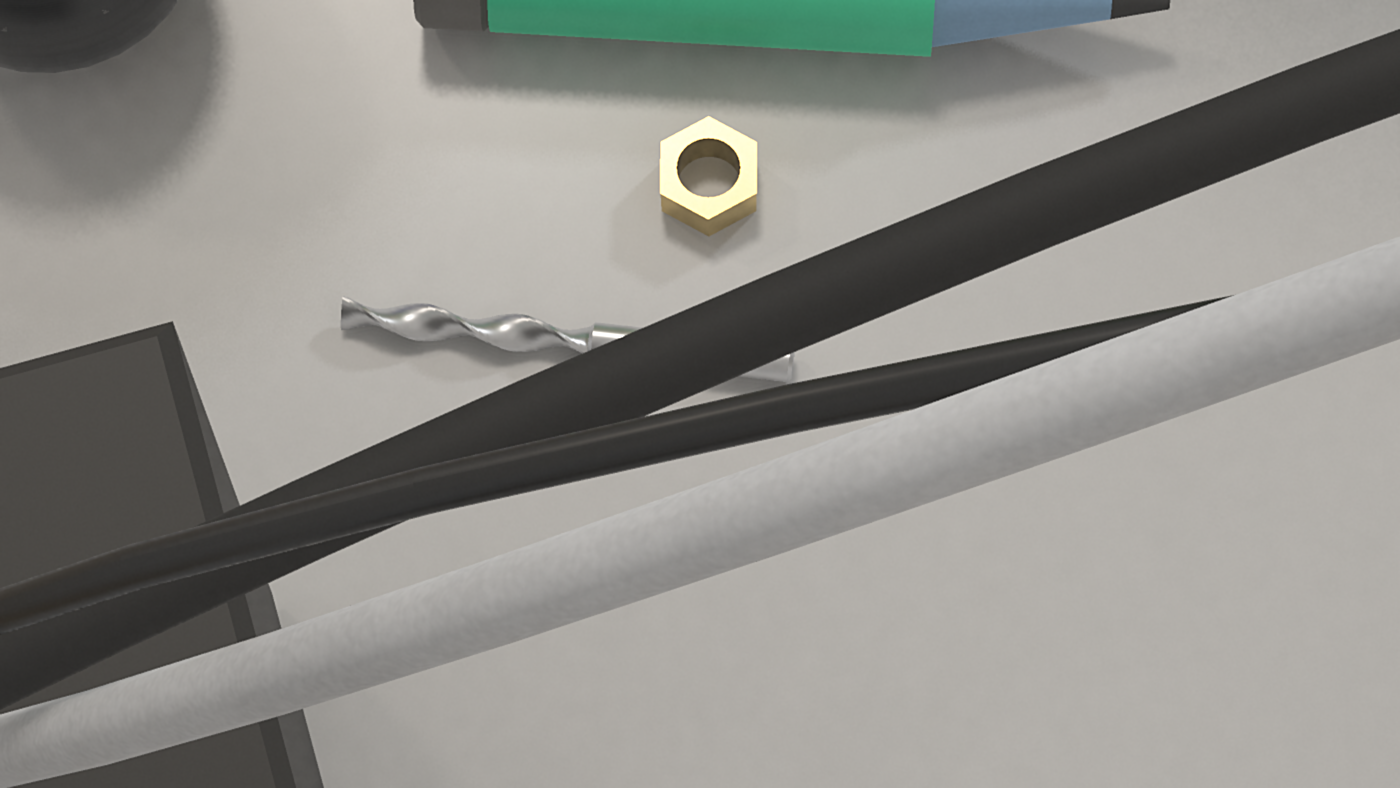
The distance of the spot at (109,256) from the nut @ (701,146) is about 81 millimeters.
distance from the spot at (762,372) to the spot at (1399,448) is roughly 85 millimeters
The picture puts the nut @ (701,146) at a depth of 602 millimeters.
distance from the spot at (499,2) to the spot at (969,12) is roughly 63 millimeters
The depth of the spot at (169,720) is 350 millimeters.
The spot at (762,372) sits deeper in the scene than the spot at (748,305), by 169 millimeters.
Looking through the camera, the spot at (499,2) is about 598 millimeters away.
